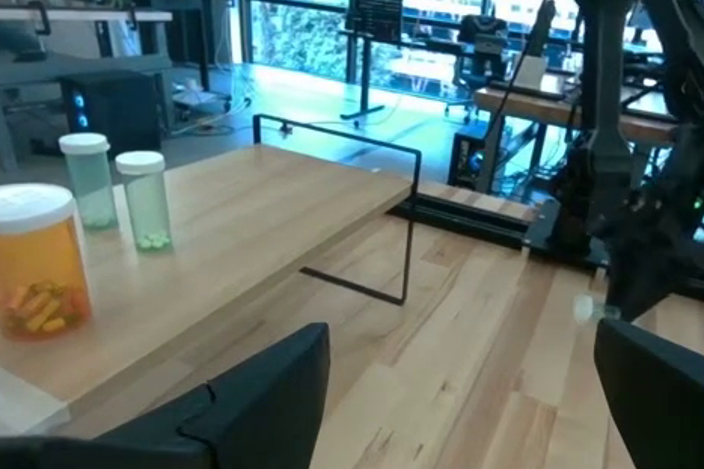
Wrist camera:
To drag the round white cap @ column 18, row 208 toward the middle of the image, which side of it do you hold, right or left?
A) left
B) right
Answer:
B)
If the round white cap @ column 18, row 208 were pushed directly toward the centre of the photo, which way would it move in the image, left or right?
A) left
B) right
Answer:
B)
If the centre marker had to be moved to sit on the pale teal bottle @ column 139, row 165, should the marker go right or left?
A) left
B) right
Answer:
A)
